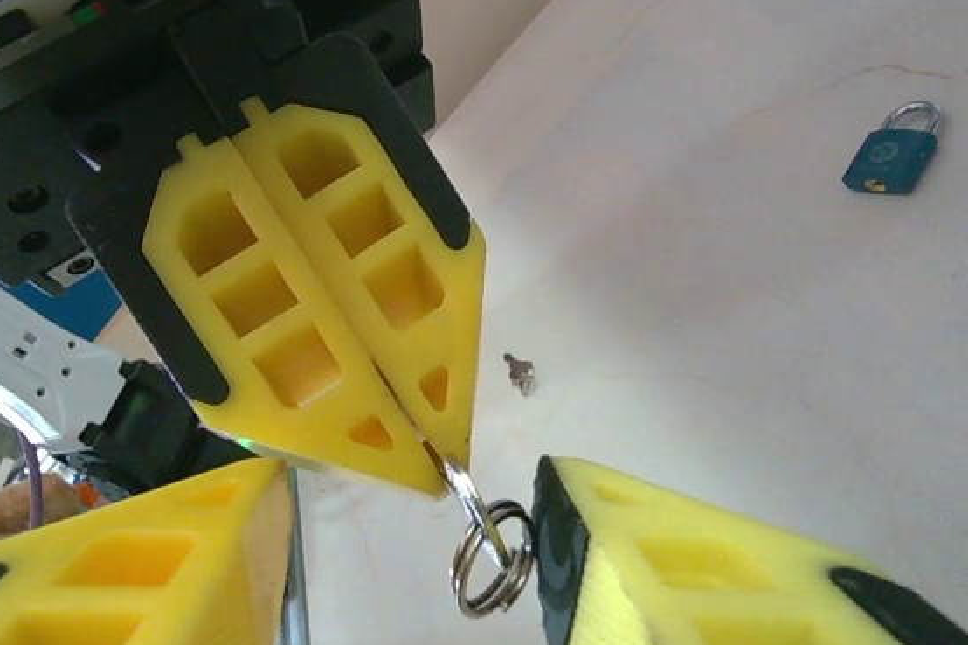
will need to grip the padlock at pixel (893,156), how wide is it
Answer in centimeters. 2.5cm
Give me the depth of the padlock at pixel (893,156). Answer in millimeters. 265mm
